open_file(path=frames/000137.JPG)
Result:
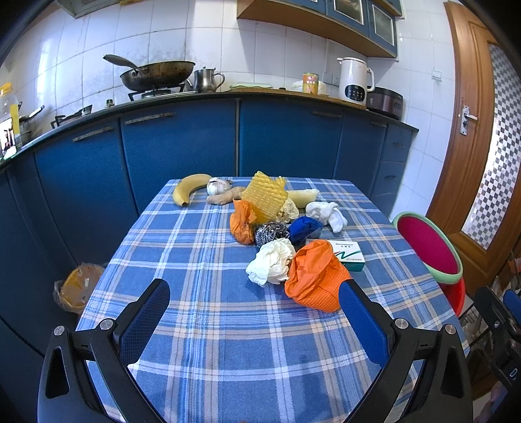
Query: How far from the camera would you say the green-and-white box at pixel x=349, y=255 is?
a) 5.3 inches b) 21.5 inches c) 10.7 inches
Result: c)
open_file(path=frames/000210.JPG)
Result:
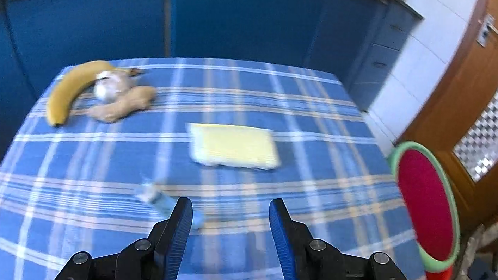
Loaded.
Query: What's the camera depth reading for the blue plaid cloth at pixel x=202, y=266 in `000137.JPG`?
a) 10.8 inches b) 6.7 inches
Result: a)
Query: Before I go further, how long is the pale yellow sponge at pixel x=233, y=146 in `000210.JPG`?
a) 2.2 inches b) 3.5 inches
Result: b)
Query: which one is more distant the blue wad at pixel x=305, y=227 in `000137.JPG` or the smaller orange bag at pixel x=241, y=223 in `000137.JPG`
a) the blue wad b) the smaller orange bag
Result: b)
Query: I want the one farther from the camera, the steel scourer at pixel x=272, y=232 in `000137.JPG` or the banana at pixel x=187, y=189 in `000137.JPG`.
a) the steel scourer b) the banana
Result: b)
